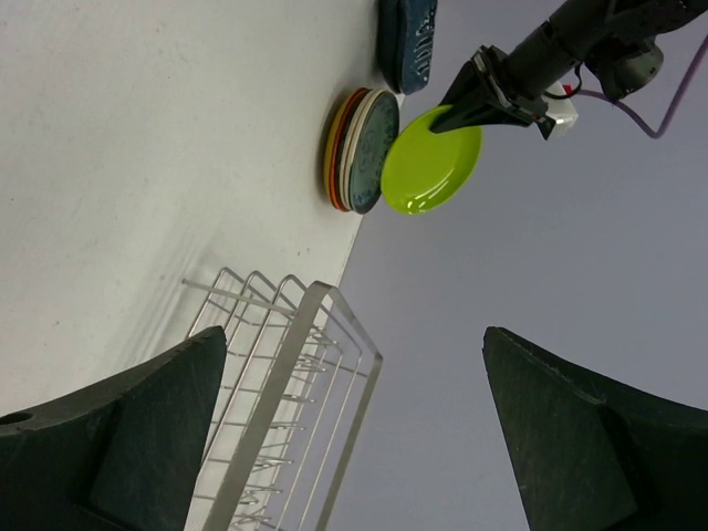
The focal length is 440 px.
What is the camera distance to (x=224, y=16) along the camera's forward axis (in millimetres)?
284

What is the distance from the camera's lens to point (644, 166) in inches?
26.12

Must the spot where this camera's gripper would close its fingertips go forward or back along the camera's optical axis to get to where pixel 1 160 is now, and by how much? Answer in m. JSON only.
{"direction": "forward", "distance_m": 0.036}

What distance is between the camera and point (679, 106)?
665mm

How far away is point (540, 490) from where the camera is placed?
10.5cm

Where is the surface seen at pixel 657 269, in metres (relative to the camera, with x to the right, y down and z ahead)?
(0.436, 0.001, 0.629)

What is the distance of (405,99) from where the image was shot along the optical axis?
76.2 cm

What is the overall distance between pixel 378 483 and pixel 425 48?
641mm

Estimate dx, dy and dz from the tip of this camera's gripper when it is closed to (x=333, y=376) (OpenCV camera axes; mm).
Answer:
(-38, 146, 532)

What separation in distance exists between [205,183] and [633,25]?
387 millimetres

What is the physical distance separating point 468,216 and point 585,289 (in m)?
0.21

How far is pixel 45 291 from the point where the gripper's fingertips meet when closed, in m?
0.17

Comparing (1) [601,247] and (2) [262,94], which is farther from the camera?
(1) [601,247]

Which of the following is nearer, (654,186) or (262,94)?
(262,94)

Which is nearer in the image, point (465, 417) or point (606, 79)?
point (606, 79)

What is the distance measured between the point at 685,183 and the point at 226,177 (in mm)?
665

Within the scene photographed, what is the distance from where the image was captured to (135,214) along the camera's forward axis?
26.3cm

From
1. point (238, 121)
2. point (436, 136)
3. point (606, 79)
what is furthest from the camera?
point (436, 136)

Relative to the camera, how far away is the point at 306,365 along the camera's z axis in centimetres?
67.9

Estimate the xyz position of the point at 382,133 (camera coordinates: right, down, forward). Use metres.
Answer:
(0.029, -0.172, 0.552)

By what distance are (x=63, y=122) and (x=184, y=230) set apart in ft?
0.38

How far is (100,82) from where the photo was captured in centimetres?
21.6

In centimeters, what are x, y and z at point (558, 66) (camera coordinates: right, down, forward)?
(20.1, -20.4, 43.7)

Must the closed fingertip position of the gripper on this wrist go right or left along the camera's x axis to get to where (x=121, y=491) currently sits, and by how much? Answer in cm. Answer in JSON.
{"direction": "left", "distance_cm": 4.4}

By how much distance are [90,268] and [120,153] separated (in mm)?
67

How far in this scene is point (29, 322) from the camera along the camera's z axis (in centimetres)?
21.7

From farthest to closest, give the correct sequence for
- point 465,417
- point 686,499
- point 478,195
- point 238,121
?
1. point 478,195
2. point 465,417
3. point 238,121
4. point 686,499
